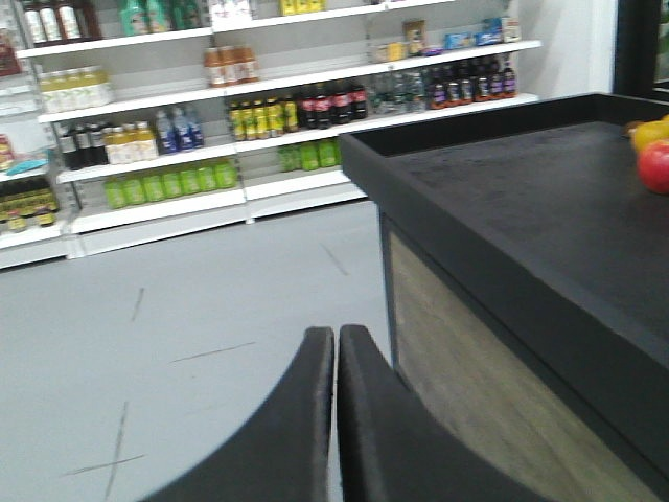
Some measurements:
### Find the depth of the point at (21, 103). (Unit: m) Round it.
2.69 m

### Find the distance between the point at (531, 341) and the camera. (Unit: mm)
595 mm

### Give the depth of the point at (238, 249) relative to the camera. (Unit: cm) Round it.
250 cm

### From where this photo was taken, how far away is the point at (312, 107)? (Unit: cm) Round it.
283 cm

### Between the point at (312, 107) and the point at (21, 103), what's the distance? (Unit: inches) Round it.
59 in

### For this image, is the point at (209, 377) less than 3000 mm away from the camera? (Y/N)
Y

